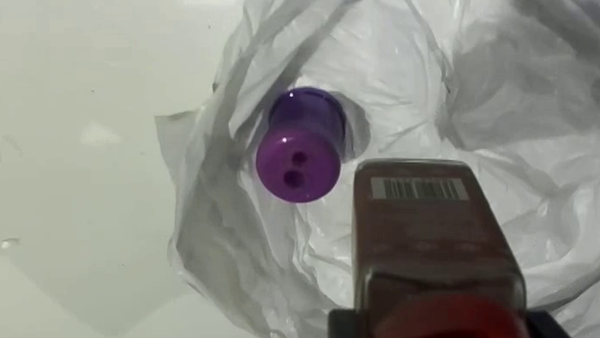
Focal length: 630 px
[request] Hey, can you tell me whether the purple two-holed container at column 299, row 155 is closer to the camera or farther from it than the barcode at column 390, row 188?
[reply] Farther.
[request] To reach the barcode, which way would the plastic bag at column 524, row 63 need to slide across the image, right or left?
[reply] Left.
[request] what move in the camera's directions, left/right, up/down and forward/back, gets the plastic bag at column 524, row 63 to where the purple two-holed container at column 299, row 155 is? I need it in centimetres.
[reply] Left by 11.7 centimetres; down by 4.8 centimetres; back by 0.2 centimetres.
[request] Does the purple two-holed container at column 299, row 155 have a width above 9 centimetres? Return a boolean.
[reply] False
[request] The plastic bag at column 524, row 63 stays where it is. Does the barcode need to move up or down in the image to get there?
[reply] Up.
